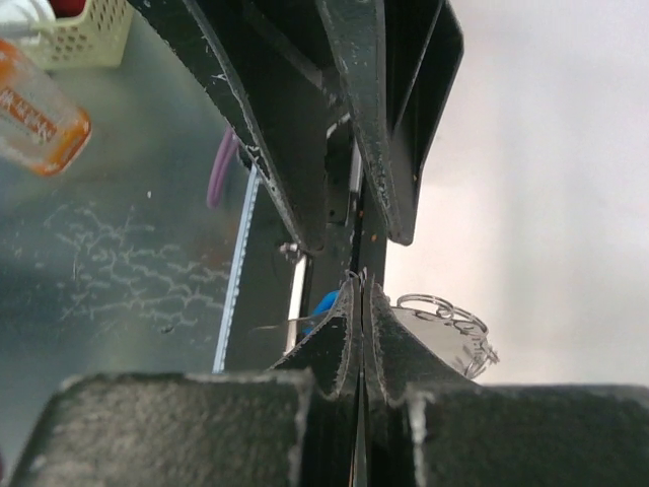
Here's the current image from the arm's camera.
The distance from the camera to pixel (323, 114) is 17 cm.
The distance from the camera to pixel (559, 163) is 47 cm.
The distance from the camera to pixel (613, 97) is 49 cm.
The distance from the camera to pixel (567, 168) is 47 cm.
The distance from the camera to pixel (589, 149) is 47 cm.
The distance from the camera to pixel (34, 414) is 47 cm.
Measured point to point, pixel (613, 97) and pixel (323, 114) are 48 cm apart.
